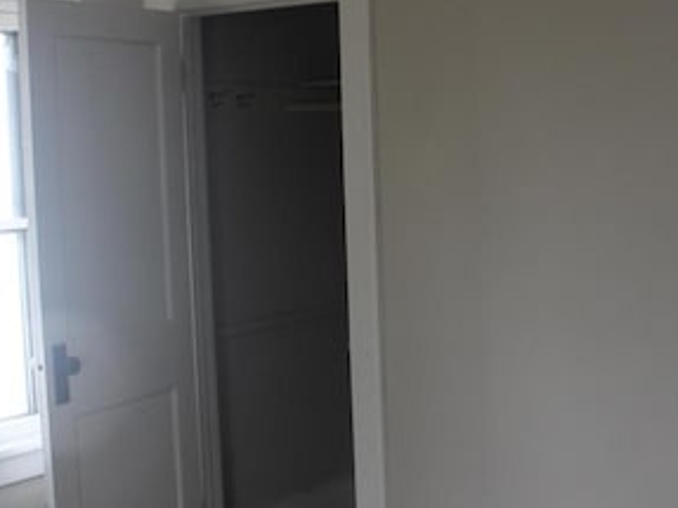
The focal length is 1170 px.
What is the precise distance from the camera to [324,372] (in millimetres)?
4996

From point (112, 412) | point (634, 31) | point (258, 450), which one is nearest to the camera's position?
point (634, 31)

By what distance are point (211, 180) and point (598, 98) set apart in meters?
1.73

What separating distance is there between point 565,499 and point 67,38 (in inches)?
80.0

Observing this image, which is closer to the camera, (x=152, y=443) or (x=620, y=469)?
(x=620, y=469)

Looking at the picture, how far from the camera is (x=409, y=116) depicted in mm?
3579

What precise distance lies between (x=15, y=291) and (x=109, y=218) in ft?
1.27

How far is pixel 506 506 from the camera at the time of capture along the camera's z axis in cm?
348

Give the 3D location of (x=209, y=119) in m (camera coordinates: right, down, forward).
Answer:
(-0.47, -0.50, 4.40)

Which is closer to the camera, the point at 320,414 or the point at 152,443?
the point at 152,443

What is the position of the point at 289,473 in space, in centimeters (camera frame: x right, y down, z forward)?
(-20, 89, 480)

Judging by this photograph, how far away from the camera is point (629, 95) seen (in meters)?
3.16

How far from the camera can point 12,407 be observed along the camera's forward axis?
3913 millimetres

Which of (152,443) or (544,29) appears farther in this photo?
(152,443)

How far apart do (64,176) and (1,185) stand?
0.92ft

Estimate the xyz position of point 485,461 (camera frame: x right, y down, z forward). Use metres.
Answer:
(0.44, 0.63, 3.51)

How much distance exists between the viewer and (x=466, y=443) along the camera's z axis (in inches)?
140

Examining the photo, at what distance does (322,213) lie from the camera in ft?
16.3

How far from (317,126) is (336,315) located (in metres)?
0.81

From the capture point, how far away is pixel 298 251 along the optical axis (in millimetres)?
4857

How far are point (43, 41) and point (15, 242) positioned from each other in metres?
0.68

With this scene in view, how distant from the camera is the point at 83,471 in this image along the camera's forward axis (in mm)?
3731

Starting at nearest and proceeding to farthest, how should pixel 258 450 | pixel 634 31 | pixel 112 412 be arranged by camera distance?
pixel 634 31
pixel 112 412
pixel 258 450
